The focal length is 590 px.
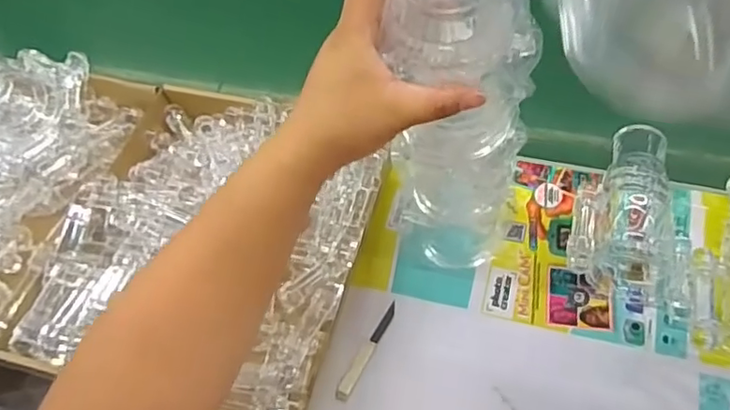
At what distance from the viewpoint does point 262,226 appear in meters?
0.340

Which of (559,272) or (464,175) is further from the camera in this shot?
(559,272)

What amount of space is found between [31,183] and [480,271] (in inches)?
18.21

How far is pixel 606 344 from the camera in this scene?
527mm

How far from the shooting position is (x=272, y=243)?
34.8 cm

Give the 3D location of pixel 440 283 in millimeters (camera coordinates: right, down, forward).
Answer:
(76, 77, 581)

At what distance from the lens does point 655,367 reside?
0.509 m

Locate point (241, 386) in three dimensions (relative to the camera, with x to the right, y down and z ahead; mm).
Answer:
(-105, 157, 529)

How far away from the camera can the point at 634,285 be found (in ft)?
1.780

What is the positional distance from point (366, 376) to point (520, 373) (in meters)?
0.140

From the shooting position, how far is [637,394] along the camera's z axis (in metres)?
0.502

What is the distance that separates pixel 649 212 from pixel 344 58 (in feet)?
1.201

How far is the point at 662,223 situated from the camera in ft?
1.784

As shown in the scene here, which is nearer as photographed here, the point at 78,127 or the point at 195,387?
the point at 195,387

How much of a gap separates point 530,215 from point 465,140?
22.9 centimetres

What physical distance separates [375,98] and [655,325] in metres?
0.370

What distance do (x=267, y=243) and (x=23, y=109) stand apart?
1.547 feet

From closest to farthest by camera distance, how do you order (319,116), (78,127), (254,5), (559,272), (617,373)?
(319,116) → (617,373) → (559,272) → (78,127) → (254,5)

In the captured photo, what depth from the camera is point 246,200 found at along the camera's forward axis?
336 millimetres

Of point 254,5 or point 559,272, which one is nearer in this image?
point 559,272

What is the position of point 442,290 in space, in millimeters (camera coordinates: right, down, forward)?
(78, 84, 577)

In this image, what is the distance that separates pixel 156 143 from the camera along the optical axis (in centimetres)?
67.4

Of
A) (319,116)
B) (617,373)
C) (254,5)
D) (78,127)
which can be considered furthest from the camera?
(254,5)
